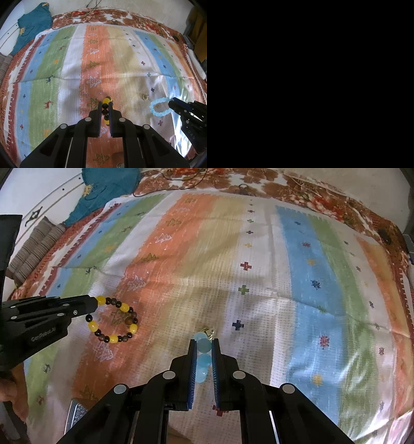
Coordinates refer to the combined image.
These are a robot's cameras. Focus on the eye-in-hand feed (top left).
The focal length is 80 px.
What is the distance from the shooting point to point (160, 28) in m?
0.506

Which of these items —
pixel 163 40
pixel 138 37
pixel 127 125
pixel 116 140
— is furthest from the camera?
pixel 163 40

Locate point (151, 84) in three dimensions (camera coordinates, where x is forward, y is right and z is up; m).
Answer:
(0.241, 0.158, 0.003)

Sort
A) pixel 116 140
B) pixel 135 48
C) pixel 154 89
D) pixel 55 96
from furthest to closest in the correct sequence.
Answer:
pixel 135 48 → pixel 154 89 → pixel 55 96 → pixel 116 140

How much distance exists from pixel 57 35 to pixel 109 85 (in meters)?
0.430

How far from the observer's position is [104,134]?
0.546 ft

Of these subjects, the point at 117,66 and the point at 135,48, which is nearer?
the point at 117,66

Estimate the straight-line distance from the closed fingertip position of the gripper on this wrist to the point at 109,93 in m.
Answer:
0.091

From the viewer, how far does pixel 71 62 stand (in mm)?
249

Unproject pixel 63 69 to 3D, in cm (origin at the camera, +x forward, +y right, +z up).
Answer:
(23.3, -13.6, 5.3)

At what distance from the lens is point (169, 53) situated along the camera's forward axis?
0.373 m

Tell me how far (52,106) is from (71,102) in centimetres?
6.0

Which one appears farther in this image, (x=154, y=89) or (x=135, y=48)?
(x=135, y=48)

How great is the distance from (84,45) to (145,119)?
1.147 ft

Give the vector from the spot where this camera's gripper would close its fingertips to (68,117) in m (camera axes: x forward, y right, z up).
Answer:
(0.043, -0.090, -0.045)

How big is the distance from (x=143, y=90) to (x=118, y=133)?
20.3 centimetres

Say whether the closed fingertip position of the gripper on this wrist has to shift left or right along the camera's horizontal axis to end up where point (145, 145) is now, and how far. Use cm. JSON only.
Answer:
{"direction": "right", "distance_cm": 3.3}

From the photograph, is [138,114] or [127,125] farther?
[138,114]

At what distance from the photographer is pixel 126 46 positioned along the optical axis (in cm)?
31.7

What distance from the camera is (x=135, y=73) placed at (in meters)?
0.252

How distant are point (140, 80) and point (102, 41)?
0.751ft

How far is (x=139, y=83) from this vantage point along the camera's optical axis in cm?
23.9

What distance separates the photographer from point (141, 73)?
25.4 centimetres

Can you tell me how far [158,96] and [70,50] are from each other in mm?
372

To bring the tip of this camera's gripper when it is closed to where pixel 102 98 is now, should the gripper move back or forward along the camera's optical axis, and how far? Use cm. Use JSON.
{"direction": "forward", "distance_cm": 8.1}

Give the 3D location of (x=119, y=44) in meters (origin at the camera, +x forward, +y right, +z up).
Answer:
(0.319, 0.066, 0.184)

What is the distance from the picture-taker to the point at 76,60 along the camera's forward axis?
255mm
